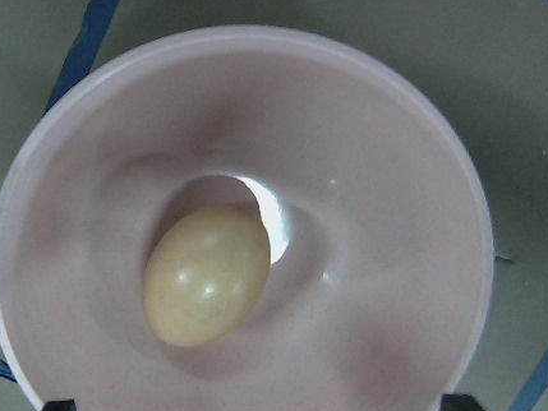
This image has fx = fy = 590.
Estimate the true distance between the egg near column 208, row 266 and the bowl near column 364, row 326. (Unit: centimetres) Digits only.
6.6
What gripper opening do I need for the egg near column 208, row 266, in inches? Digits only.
1.7
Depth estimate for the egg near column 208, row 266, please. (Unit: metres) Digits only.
0.207
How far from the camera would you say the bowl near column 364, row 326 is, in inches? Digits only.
8.8
